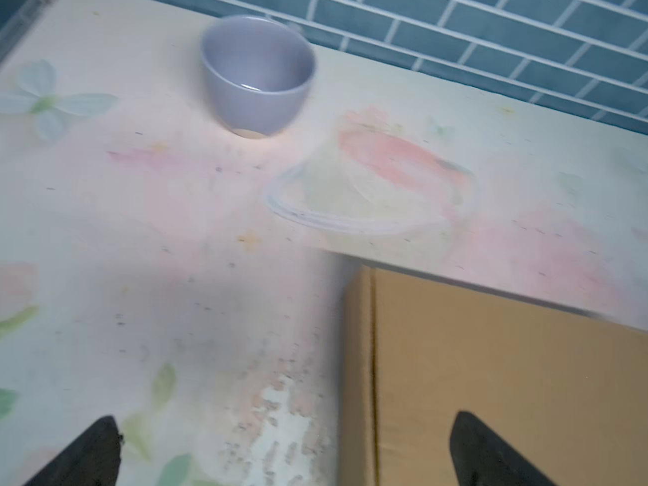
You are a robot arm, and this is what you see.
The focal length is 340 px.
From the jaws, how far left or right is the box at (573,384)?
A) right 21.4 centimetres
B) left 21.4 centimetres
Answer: A) right 21.4 centimetres
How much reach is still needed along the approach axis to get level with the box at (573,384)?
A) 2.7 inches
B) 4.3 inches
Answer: B) 4.3 inches
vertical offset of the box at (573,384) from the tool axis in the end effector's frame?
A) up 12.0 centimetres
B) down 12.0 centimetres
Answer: B) down 12.0 centimetres
